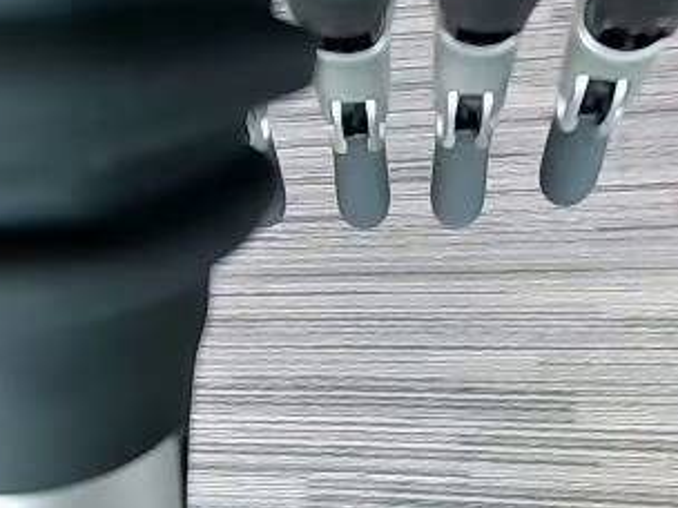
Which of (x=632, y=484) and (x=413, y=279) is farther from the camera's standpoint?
(x=413, y=279)

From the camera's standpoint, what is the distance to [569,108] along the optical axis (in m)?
0.145

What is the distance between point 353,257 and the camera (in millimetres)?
732

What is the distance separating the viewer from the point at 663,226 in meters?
0.683

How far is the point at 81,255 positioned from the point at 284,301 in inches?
26.60

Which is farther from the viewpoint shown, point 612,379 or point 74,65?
point 612,379

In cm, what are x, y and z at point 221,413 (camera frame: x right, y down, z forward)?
(-11.5, 15.7, 67.4)

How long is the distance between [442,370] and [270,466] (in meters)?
0.186

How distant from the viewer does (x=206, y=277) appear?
0.201ft

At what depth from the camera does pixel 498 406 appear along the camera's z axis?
62.7 centimetres

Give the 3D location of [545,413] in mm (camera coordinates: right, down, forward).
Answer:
(184, 143, 615)

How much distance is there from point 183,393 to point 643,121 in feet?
2.500

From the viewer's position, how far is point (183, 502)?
7.6 centimetres

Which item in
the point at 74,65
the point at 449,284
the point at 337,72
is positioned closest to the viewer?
the point at 74,65

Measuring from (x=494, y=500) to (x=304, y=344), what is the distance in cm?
23.5

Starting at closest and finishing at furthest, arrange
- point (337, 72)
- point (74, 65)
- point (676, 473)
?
1. point (74, 65)
2. point (337, 72)
3. point (676, 473)

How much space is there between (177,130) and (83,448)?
30 millimetres

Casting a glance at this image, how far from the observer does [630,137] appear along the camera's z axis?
2.419 ft

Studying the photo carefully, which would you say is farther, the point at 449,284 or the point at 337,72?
the point at 449,284

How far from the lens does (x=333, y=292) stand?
717 millimetres

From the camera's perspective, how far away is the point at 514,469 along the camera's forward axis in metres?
0.596

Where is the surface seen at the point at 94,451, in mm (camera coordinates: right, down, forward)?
(-22, 18, 61)

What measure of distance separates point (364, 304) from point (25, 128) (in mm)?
663
